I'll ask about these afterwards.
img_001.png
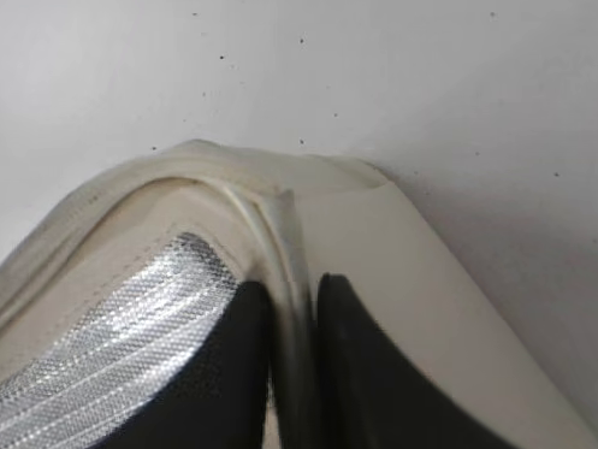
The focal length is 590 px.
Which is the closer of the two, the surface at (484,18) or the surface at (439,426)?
I'd say the surface at (439,426).
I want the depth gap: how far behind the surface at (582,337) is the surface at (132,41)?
0.063 m, approximately.
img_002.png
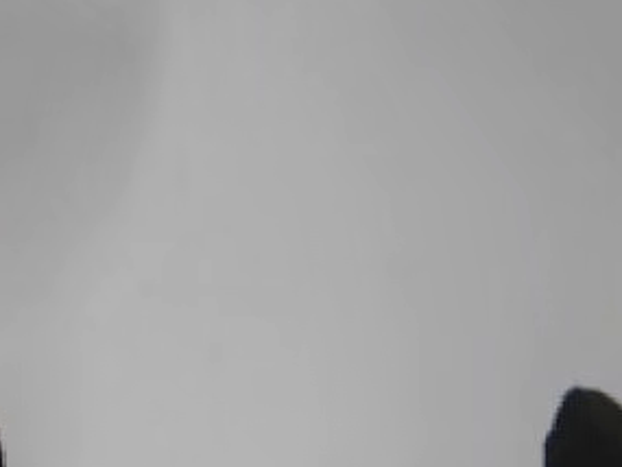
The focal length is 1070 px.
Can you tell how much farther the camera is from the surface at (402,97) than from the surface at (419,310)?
About 0.066 m further away.
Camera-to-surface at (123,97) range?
The depth is 0.454 m.
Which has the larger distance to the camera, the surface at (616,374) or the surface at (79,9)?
The surface at (79,9) is further away.
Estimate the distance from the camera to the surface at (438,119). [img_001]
0.224 m.
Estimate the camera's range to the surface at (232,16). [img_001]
About 0.253 m from the camera.
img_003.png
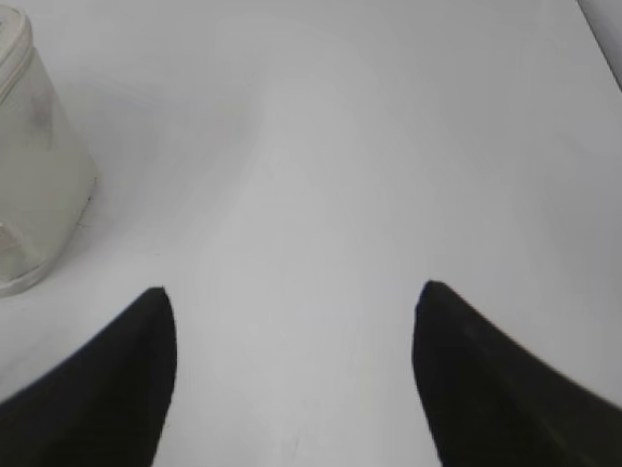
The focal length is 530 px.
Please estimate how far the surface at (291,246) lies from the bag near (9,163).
Roughly 0.191 m in a straight line.
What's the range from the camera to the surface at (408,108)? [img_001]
0.228 m, roughly.
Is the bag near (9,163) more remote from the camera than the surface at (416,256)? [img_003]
no
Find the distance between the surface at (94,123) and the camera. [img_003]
Its depth is about 0.461 m.
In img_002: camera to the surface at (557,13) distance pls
Estimated at 0.490 m.
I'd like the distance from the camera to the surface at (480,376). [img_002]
I'd estimate 0.376 m.
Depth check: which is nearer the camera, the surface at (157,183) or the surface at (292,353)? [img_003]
Should be the surface at (292,353).
